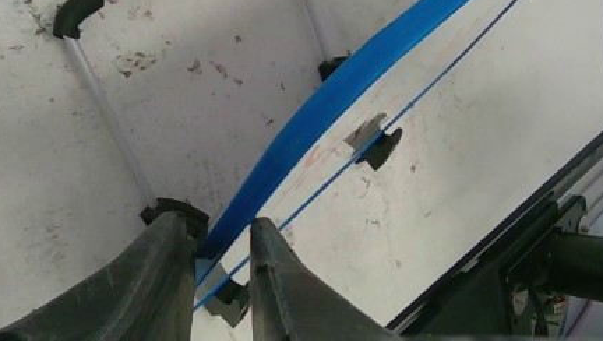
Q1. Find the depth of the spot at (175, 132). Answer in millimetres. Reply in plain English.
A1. The spot at (175, 132) appears at a camera distance of 292 millimeters.

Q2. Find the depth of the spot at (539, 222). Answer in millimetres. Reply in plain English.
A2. The spot at (539, 222) appears at a camera distance of 605 millimeters.

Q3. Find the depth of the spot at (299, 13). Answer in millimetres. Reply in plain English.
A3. The spot at (299, 13) appears at a camera distance of 352 millimeters.

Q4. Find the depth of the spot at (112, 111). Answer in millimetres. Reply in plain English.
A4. The spot at (112, 111) appears at a camera distance of 264 millimeters.

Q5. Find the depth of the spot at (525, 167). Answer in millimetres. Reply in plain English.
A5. The spot at (525, 167) appears at a camera distance of 597 millimeters.

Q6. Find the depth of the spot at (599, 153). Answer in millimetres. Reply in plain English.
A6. The spot at (599, 153) appears at a camera distance of 747 millimeters.

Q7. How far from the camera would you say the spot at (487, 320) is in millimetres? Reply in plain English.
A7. The spot at (487, 320) sits 542 millimeters from the camera.

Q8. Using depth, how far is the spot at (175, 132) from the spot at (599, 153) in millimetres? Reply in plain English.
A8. The straight-line distance between the spot at (175, 132) and the spot at (599, 153) is 612 millimeters.

